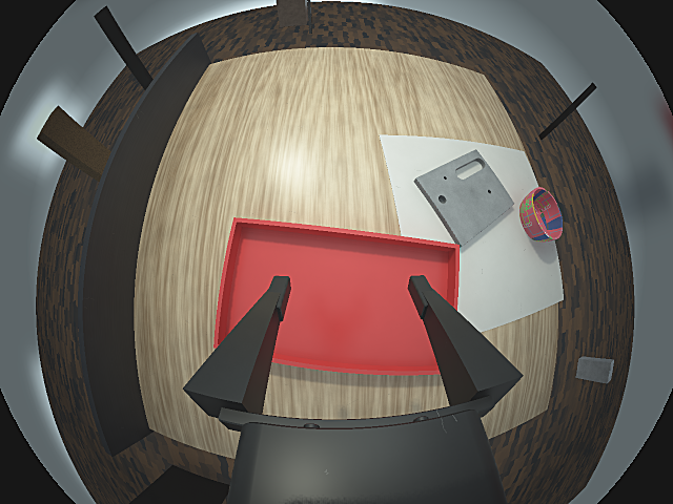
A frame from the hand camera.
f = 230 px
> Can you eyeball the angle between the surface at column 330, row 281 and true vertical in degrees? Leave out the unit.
90
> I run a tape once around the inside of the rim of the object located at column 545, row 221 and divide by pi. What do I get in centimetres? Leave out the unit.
9.6
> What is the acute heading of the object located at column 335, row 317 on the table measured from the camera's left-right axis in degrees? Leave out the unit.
7
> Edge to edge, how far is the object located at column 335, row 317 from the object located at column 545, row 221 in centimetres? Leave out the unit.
17.8
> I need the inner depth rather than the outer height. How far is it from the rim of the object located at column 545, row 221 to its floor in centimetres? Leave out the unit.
4.0
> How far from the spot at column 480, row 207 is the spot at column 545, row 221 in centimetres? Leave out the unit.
19.4
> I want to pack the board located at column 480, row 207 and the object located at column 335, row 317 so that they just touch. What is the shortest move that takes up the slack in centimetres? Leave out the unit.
1.4
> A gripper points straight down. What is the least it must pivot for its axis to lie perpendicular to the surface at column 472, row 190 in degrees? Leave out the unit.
0
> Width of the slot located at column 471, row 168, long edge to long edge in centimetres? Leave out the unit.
2.2
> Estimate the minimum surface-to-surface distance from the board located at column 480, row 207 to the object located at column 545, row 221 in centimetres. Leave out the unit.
1.9
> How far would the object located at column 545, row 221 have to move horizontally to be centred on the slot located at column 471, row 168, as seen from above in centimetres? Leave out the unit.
17.4
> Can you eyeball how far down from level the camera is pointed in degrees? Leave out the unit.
78
